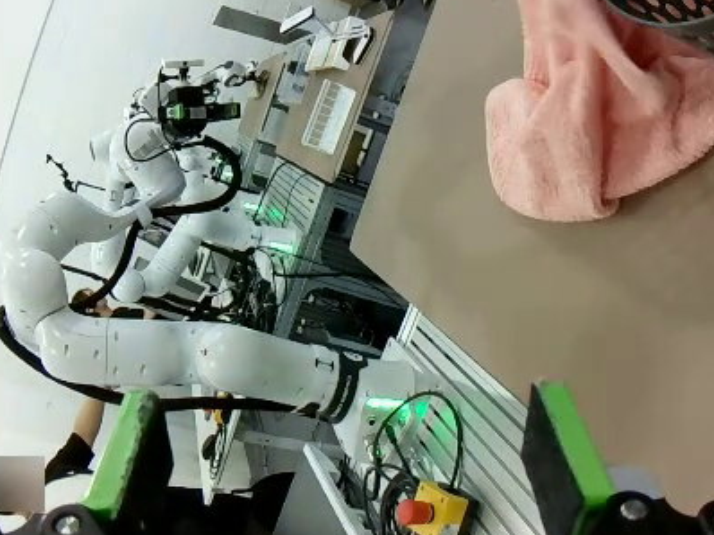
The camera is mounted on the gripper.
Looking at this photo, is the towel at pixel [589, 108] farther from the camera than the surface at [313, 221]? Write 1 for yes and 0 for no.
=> 0
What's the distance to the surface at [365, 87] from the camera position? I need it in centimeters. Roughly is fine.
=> 210 centimeters.
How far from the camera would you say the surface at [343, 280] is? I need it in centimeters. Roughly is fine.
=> 237 centimeters.
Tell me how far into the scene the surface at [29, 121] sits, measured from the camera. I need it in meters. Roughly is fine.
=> 3.33 meters.
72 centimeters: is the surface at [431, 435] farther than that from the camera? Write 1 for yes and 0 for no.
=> 1
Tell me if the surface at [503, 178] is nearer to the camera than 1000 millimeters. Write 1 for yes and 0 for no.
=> 1
